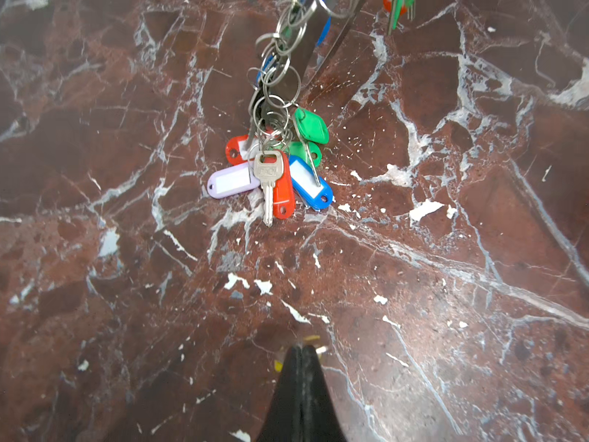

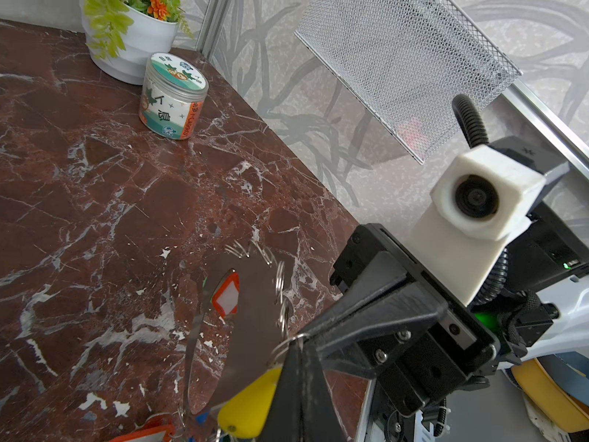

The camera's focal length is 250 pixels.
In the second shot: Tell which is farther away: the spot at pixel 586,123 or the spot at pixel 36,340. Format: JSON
{"answer": "spot at pixel 586,123"}
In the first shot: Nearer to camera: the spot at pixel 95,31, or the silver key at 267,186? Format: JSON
{"answer": "silver key at 267,186"}
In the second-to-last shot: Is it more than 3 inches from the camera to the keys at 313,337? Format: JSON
{"answer": true}
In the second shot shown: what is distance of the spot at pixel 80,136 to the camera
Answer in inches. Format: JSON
{"answer_in": 12.8}
